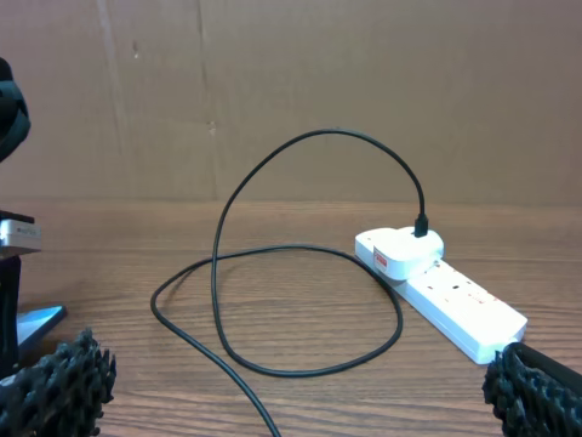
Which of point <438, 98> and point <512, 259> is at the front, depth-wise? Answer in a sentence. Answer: I'd say point <512, 259>.
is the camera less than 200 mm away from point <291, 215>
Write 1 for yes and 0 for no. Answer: 0
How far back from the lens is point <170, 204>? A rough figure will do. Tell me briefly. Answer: Close to 636 mm.
